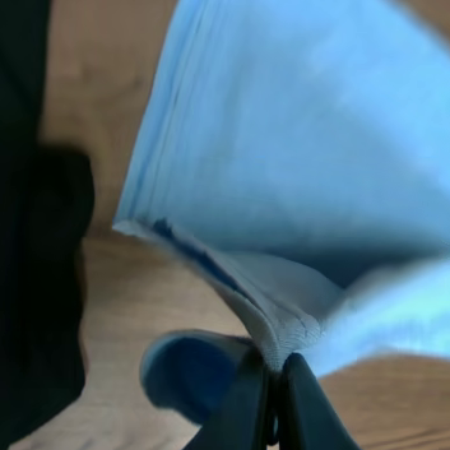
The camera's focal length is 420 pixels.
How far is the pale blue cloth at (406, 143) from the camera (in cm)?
36.9
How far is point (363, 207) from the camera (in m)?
0.358
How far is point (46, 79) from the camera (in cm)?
28.3
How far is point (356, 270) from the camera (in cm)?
36.0
